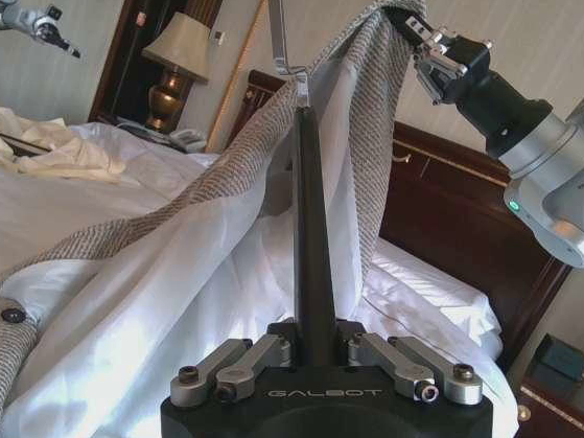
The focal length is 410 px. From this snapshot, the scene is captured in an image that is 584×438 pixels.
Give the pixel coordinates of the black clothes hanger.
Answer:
(307, 231)

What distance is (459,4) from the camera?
1.929 meters

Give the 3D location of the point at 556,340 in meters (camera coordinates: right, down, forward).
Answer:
(0.927, 0.425, 1.417)

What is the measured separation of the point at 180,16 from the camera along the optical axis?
2.567m

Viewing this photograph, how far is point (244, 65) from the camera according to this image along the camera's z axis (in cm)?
264.7

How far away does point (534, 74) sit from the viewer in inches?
68.10

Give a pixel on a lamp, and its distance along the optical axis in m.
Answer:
[179, 59], 2.524 m

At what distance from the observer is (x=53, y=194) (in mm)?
934

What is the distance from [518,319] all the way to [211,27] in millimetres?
2566

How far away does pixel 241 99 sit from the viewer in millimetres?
2627

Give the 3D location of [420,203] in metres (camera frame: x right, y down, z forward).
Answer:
(0.591, -0.071, 1.895)

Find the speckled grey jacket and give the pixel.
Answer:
(189, 200)

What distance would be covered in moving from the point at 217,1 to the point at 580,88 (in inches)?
88.07

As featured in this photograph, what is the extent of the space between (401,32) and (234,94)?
7.813 ft

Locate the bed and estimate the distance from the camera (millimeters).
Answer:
(69,205), 919 millimeters

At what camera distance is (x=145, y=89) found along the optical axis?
12.365 feet

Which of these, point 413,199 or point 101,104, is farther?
point 101,104

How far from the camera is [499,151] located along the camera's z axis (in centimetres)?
41.1

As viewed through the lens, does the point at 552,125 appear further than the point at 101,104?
No

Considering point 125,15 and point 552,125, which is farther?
point 125,15

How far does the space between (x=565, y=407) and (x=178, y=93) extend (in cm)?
257.6
